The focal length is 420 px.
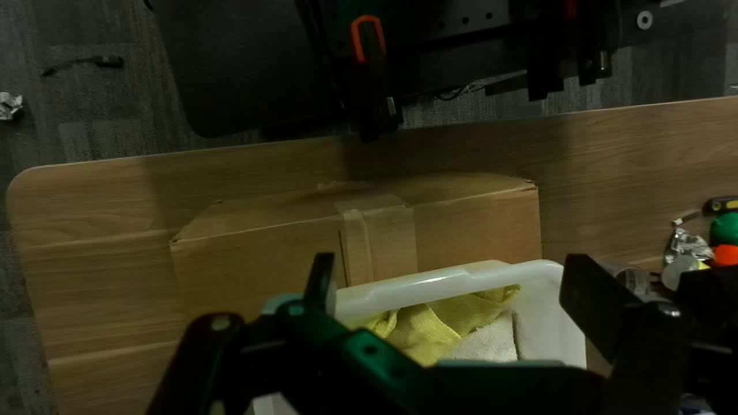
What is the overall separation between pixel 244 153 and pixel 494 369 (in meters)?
0.595

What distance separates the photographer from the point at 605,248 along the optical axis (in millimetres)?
765

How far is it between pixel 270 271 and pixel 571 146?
0.577m

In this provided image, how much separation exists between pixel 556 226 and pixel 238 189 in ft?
1.765

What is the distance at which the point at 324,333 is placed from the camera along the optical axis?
10.3cm

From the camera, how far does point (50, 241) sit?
1.971ft

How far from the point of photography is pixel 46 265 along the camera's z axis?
1.978 feet

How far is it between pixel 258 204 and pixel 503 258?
319 mm

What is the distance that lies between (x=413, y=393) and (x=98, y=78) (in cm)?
150.6

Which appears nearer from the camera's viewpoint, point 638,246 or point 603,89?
point 638,246

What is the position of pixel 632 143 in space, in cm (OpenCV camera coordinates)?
(46.4, -11.9, 74.9)

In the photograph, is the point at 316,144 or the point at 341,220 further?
the point at 316,144

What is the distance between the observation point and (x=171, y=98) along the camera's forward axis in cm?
130.6

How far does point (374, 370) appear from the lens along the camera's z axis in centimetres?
8.5

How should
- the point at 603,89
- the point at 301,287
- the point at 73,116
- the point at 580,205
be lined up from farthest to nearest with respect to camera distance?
the point at 603,89 → the point at 73,116 → the point at 580,205 → the point at 301,287

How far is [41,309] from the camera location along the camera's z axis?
0.607 meters

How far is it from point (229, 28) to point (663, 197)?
2.565 ft

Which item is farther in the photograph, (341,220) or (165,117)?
(165,117)

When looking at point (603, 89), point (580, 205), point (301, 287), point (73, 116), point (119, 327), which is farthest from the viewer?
point (603, 89)

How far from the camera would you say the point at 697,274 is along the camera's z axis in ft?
2.369

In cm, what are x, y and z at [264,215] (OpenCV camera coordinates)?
(-11.4, 0.6, 45.4)

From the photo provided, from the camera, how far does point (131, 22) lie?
1.259m

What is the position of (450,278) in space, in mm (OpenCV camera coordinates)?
(60, 52, 319)
